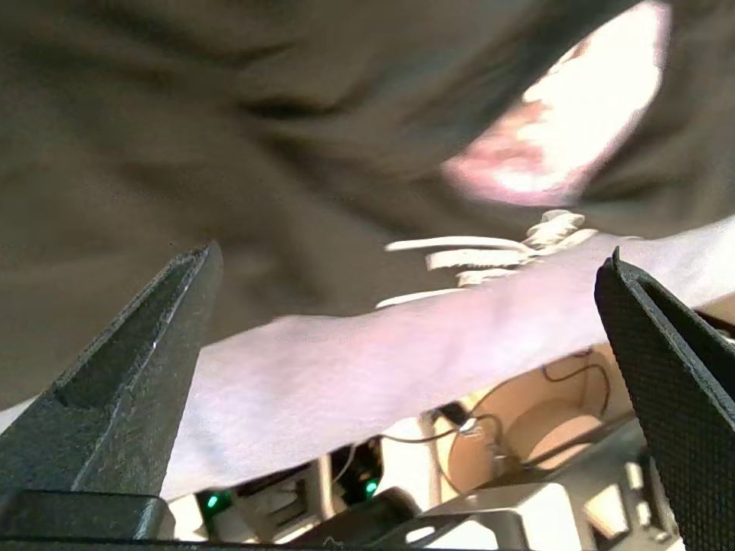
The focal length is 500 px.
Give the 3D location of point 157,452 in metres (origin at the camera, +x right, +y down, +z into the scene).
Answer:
(-0.038, 0.032, 0.089)

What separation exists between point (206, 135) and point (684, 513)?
0.15 metres

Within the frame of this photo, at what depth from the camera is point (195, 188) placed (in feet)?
0.53

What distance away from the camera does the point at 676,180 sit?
0.28m

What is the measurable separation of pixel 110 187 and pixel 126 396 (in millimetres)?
94

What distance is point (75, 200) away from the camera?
0.14 metres

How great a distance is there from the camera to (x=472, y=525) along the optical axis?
0.38m

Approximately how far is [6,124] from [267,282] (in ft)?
0.29

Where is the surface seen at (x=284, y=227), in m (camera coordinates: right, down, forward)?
(-0.029, -0.017, 0.176)

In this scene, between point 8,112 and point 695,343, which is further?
point 8,112

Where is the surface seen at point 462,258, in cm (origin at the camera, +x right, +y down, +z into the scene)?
(4.2, -0.7, 21.8)

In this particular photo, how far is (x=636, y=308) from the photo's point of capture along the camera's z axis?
0.326 feet

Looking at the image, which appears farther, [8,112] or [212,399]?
[212,399]

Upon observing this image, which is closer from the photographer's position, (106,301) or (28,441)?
(28,441)

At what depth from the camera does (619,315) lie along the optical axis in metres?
0.11

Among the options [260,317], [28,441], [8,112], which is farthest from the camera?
[260,317]

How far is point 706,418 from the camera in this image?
0.259 feet

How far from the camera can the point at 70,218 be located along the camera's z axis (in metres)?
0.15

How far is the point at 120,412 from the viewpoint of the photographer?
0.246ft

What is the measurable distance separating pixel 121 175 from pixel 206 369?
0.09 meters

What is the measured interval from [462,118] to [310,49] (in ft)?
0.20

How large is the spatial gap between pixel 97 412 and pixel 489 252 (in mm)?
178

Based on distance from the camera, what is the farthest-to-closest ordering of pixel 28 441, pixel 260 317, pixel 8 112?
pixel 260 317 → pixel 8 112 → pixel 28 441
